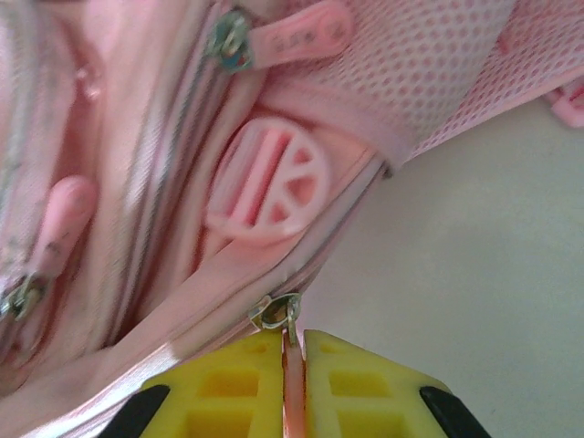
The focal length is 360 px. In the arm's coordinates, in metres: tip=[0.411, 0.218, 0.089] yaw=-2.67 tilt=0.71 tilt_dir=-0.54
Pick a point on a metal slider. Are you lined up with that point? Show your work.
Metal slider: at (276, 310)
Going straight down, the gripper lands at: (361, 313)
Offset right in the picture ≈ -0.003 m
Offset up in the picture ≈ 0.011 m
Picture right, in the arm's axes = (cos(yaw), sin(yaw)) = (cos(-2.67), sin(-2.67)) = (-0.891, -0.454)
Picture up, in the arm's axes = (-sin(yaw), cos(yaw)) = (0.454, -0.891)
Move = offset right × picture right + offset up × picture up = -0.003 × (-0.891, -0.454) + 0.011 × (0.454, -0.891) = (0.008, -0.008) m
New position = tip + move = (0.411, 0.218) + (0.008, -0.008) = (0.419, 0.210) m
Distance to move = √(0.008² + (-0.008)²) = 0.011 m
Lined up (within 0.02 m)? 0.011 < 0.02, so yes
